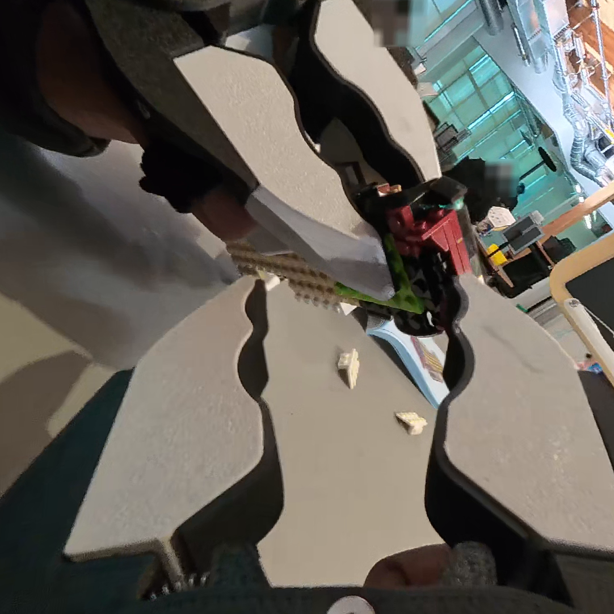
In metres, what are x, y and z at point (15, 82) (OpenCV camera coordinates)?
(-0.105, -0.083, 0.185)

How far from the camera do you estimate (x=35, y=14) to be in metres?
0.173

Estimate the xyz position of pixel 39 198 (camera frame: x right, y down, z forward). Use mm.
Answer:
(-111, -46, 213)

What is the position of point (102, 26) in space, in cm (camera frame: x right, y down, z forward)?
(-5.1, -7.3, 12.7)

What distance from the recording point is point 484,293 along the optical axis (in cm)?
11.1

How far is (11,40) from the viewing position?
0.584ft

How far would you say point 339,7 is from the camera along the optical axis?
154 millimetres

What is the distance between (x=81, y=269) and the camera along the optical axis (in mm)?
206

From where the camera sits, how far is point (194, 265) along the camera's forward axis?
267mm

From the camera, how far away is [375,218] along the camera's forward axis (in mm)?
145

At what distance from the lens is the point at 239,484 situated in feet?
0.233

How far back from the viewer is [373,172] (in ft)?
0.584

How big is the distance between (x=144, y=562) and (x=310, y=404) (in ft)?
0.702
